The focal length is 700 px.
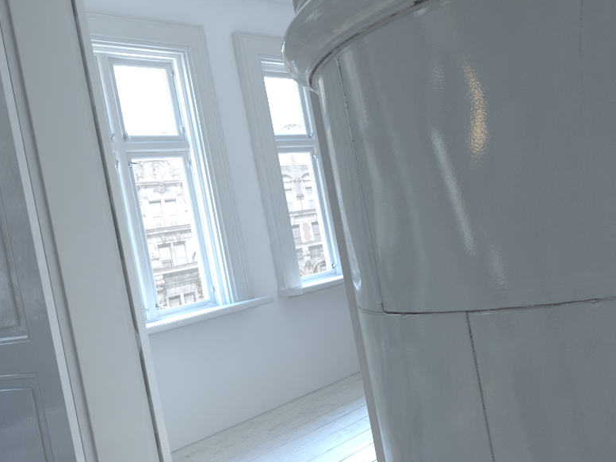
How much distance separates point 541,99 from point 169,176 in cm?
392

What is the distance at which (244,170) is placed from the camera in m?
4.77

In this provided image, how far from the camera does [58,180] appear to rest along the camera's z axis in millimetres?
2539

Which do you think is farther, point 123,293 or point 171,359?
point 171,359

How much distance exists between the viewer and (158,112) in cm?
442

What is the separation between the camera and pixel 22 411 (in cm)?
257

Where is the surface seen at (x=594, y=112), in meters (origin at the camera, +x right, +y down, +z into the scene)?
(0.26, -0.11, 0.63)

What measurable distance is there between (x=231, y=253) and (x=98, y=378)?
201cm

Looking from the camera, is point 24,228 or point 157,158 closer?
point 24,228

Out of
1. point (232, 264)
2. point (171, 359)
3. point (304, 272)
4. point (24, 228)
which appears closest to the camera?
point (24, 228)

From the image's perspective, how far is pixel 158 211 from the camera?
431 cm

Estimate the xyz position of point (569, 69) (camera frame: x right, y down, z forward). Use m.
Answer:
(0.24, -0.15, 0.63)

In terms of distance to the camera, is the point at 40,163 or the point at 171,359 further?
the point at 171,359

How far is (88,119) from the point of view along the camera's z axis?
2.68 meters

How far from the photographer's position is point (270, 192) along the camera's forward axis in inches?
190

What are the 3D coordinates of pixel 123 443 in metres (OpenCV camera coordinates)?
(-0.67, 0.77, 2.56)

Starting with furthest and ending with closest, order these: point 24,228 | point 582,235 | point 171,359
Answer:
point 171,359
point 24,228
point 582,235

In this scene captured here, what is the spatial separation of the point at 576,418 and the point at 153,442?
2.27m

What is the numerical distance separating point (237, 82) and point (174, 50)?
55 cm

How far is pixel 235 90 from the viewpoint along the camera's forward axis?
4.81 meters

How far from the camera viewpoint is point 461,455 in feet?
2.43

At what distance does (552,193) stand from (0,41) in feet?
7.55

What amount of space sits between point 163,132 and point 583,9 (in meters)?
3.99
